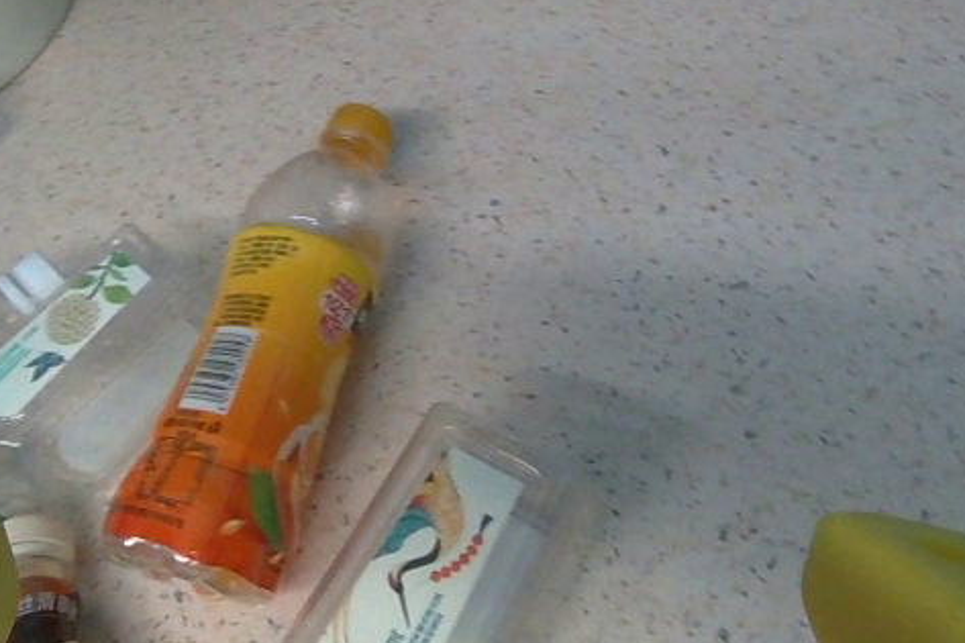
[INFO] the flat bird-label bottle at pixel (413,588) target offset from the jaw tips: 0.3 cm to the right, 10.6 cm down and 8.8 cm forward
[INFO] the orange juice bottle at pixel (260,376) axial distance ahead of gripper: 15.7 cm
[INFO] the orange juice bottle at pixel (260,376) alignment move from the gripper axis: 4.8 cm to the left and 8.3 cm down
